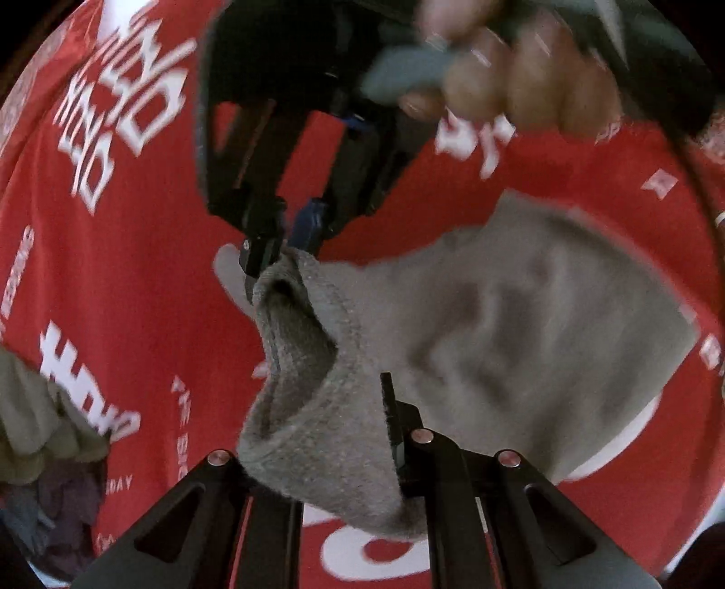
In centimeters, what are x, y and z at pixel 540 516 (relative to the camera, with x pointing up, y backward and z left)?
(-5.6, -4.8, -4.7)

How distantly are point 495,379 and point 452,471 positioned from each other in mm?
152

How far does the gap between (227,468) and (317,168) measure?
0.274m

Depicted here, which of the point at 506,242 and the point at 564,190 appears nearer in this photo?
the point at 506,242

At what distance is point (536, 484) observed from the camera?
0.178 feet

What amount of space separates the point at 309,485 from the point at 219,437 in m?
0.314

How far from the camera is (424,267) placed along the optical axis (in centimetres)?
30.9

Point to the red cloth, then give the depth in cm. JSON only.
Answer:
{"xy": [150, 281], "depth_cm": 27.1}

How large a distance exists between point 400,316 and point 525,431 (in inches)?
6.19

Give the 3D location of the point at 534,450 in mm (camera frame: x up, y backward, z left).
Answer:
(-101, -155, -121)

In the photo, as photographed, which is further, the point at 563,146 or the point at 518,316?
the point at 563,146

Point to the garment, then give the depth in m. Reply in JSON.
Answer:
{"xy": [521, 335], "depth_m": 0.202}

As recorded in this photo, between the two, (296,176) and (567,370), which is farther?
(296,176)

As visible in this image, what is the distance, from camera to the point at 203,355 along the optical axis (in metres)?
0.351

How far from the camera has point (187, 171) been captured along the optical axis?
0.743 ft

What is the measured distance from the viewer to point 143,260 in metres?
0.256

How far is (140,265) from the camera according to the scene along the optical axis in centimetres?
25.7

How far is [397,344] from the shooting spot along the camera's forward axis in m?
0.251

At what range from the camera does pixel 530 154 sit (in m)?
0.296
